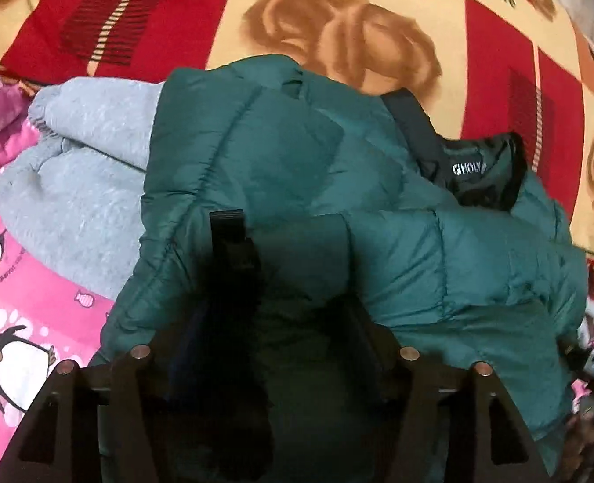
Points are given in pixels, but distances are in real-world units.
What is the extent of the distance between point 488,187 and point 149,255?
10.13 inches

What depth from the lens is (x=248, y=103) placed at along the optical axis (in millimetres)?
120

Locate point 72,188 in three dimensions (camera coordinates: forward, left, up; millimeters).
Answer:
(141, 157, 37)

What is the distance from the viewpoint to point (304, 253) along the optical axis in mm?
104

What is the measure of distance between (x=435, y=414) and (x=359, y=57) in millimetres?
274

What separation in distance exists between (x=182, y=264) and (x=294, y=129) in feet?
0.26

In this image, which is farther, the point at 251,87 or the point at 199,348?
the point at 251,87

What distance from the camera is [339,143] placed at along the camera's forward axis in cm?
13.3

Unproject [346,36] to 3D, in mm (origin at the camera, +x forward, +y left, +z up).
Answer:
(207, -54, 199)

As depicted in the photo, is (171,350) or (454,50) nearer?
(171,350)

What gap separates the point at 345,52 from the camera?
0.21m

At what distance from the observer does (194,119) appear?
0.378ft

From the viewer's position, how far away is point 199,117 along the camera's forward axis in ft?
0.38

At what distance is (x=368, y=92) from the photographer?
224 millimetres

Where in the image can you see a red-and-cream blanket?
(320, 2)

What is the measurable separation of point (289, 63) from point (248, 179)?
11.0 centimetres

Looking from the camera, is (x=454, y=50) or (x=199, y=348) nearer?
(x=199, y=348)

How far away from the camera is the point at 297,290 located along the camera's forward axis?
0.10 m
